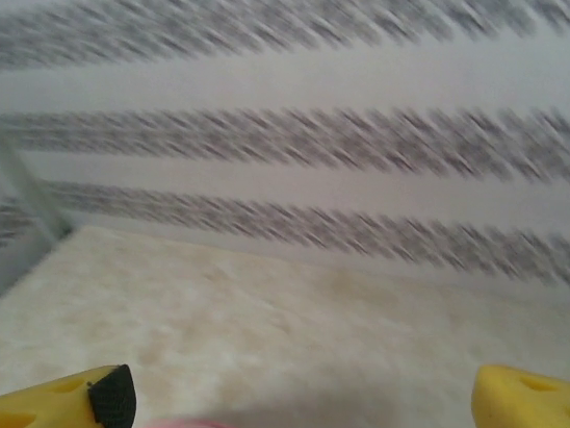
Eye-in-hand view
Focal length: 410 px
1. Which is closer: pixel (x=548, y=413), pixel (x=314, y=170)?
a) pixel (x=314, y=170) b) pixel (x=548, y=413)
b)
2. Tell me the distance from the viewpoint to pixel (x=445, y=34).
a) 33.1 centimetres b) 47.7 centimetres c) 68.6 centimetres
a)
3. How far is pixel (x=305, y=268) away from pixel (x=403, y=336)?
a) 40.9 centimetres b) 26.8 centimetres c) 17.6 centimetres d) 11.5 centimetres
c)
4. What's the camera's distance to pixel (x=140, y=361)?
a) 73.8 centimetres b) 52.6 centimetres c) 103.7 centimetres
b)
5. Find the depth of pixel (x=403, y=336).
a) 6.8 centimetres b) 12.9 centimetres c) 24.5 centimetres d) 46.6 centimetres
d)
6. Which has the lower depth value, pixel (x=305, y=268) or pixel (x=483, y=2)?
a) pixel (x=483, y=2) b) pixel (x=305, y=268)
a)
